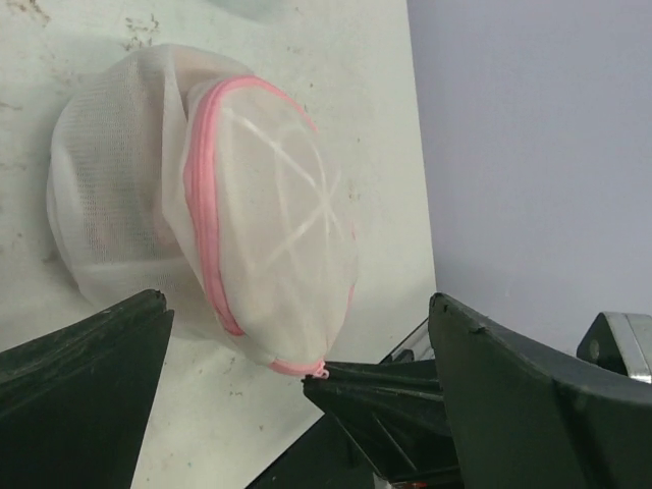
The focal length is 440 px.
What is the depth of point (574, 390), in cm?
6.8
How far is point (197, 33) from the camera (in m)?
0.331
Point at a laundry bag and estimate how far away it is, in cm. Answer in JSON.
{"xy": [198, 203], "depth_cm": 16.9}
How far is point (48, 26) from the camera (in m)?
0.242
